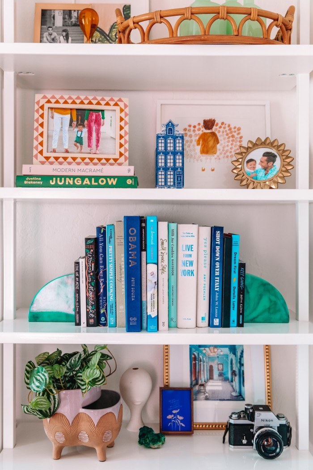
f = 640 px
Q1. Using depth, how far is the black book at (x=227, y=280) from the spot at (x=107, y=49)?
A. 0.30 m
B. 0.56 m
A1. B.

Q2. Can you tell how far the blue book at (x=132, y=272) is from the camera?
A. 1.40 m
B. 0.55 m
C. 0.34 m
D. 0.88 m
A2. A.

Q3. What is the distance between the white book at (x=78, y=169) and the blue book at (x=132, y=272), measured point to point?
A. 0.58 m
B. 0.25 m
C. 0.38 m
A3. B.

